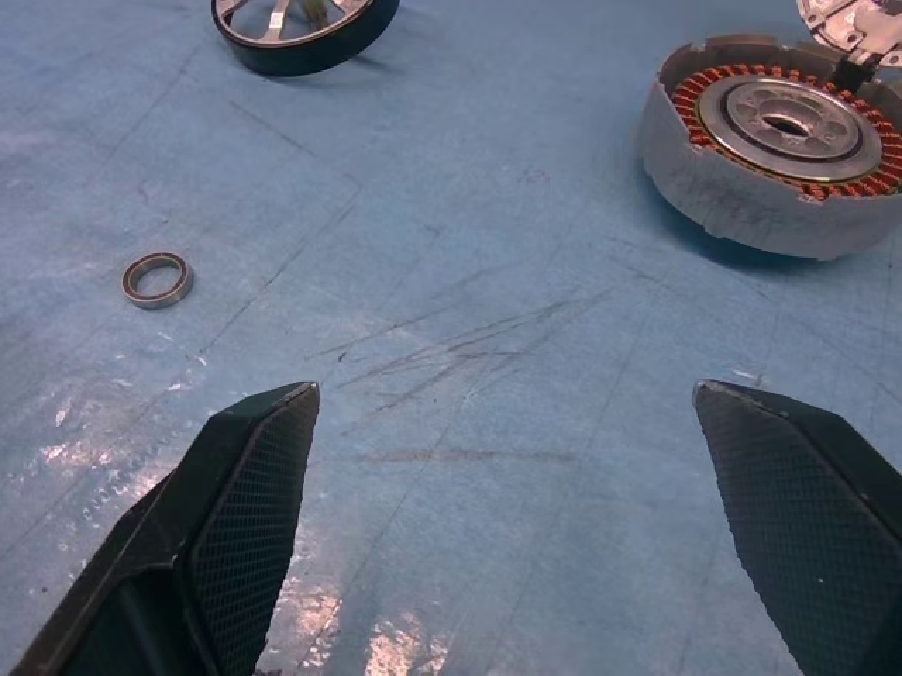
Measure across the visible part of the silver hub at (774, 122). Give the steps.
Physical span ≈ 6.3 cm
Edge pixels: (701, 98), (880, 158)
Span in pixels = √((880 - 701)² + (158 - 98)²) = 189 px
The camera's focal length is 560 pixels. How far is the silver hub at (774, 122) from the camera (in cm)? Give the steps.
Distance from the camera = focal length · physical span / span in pixels = 560 · 6.3 / 189 = 18.7 cm
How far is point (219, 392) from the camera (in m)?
0.160
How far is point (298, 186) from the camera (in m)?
0.210
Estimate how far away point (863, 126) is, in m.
0.199
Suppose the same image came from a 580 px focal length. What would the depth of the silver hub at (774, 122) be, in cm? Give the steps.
Distance from the camera = focal length · physical span / span in pixels = 580 · 6.3 / 189 = 19.3 cm
